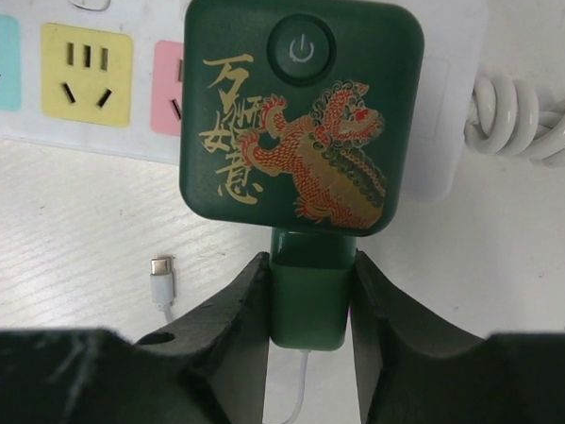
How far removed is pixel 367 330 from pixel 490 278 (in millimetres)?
135

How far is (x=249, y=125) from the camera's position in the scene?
97mm

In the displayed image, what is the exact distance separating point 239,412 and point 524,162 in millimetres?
167

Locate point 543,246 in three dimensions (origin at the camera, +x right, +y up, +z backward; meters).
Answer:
(0.122, -0.016, -0.180)

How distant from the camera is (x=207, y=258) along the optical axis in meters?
0.20

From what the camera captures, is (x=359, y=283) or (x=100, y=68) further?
(x=100, y=68)

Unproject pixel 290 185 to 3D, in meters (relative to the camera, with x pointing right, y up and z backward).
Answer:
(0.002, 0.006, -0.100)

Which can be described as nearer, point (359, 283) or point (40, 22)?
point (359, 283)

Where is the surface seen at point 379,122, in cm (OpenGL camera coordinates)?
(2.3, 2.1, -9.4)

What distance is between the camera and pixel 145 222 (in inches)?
7.75

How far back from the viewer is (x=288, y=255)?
0.12m

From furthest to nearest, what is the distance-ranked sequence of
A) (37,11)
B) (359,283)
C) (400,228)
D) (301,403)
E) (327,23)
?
(301,403) > (400,228) > (37,11) > (359,283) > (327,23)

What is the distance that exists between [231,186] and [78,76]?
9.4cm

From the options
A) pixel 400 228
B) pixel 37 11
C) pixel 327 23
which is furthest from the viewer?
pixel 400 228

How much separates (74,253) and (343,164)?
15.9 centimetres

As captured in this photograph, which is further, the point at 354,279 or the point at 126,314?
the point at 126,314

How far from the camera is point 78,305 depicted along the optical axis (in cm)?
20.8

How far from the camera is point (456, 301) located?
0.619 ft

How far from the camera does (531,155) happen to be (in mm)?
170

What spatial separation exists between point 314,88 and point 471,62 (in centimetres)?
8.4

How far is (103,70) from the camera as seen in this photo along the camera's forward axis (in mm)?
155

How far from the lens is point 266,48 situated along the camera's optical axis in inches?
3.66

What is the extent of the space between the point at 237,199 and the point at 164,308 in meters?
0.12
